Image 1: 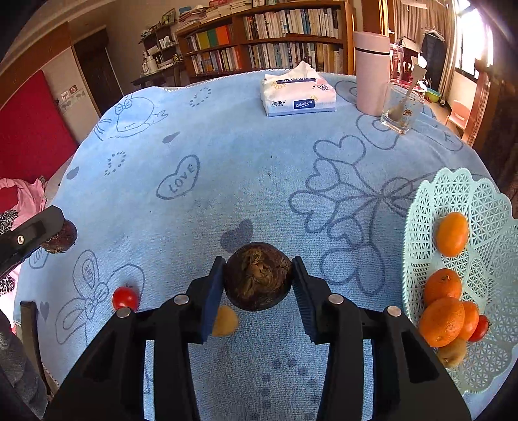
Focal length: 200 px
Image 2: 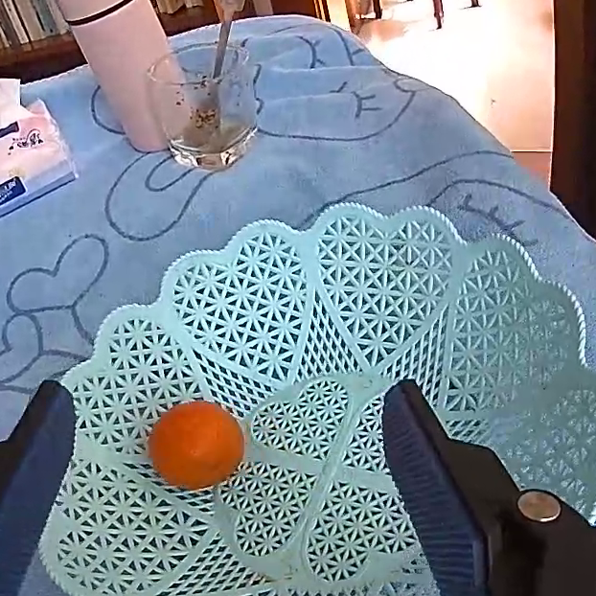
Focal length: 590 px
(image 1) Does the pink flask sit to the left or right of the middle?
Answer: right
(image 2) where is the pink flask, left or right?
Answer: left
